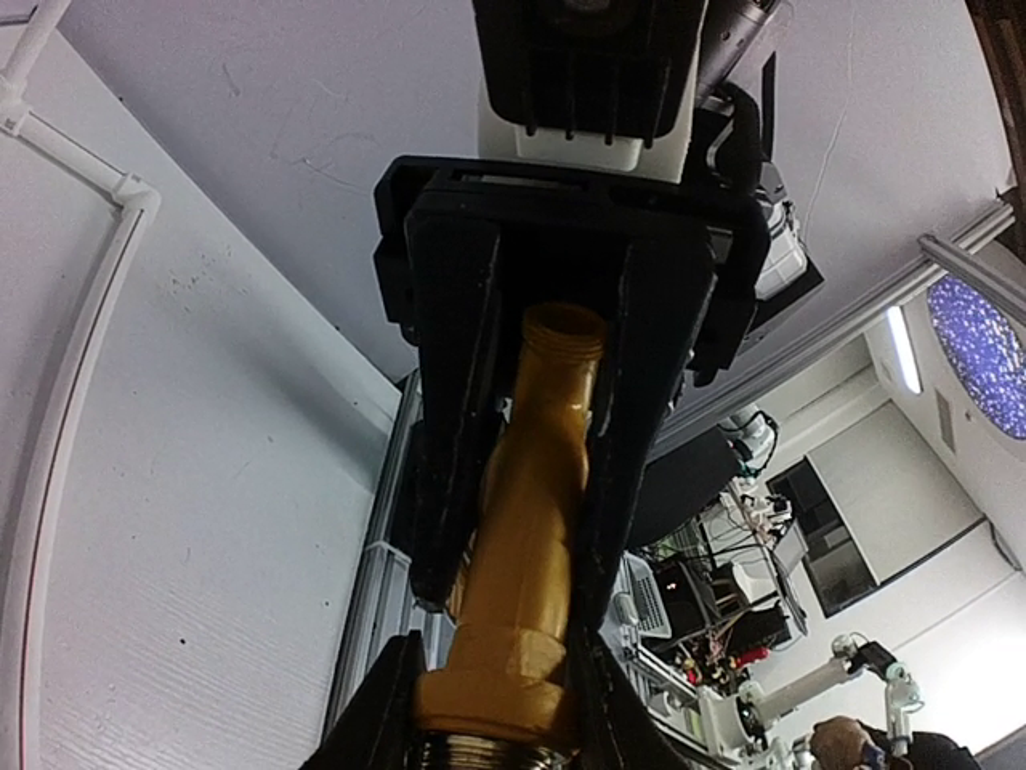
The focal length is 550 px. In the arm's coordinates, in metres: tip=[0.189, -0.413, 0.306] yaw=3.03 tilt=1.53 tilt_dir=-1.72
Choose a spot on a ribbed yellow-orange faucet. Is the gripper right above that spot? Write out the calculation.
Ribbed yellow-orange faucet: at (500, 690)
Going straight down, the gripper lands at: (501, 651)
Gap right in the picture ≈ -0.014 m
Gap up in the picture ≈ -0.018 m
Picture right, in the arm's axes = (cos(yaw), sin(yaw)) = (cos(3.03), sin(3.03)) = (-0.994, 0.111)
Picture up, in the arm's axes = (-sin(yaw), cos(yaw)) = (-0.111, -0.994)
Move = gap right · picture right + gap up · picture up = -0.014 · (-0.994, 0.111) + (-0.018) · (-0.111, -0.994) = (0.016, 0.016) m
Target = tip + move = (0.189, -0.413) + (0.016, 0.016) = (0.205, -0.397) m
Distance to move = √(0.016² + 0.016²) = 0.023 m
Lined up (within 0.02 m)? 0.023 ≥ 0.02, so no
